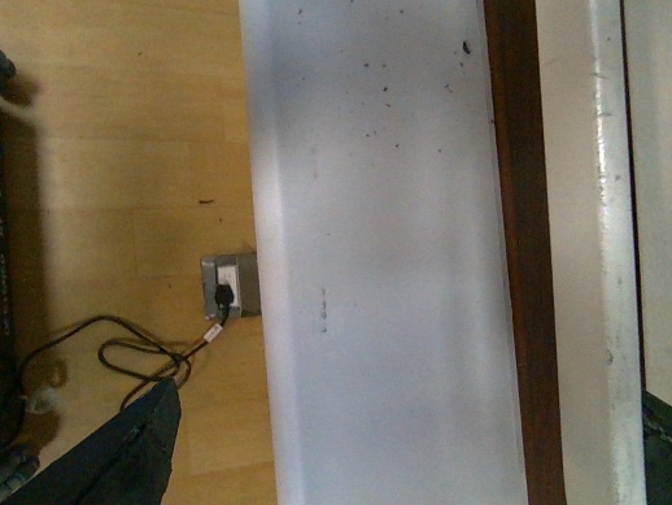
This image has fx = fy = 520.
please estimate depth for point (77, 78)
Answer in inches. Just the number.

36.0

Please compute the straight-line distance between point (77, 78) and point (221, 394). Answer in inches. Just the number.

24.1

Which lies at the greater depth: point (387, 69) or point (221, 394)?

point (221, 394)

How far does point (387, 69) sit from point (526, 339)? Answer in inches. Just the number.

6.0

What's the camera depth reading for point (39, 432)? Answer in inches. Just the number.

33.6

Report the point-to-point distance between point (79, 269) and point (103, 62). Answer in inches. Just the number.

14.4

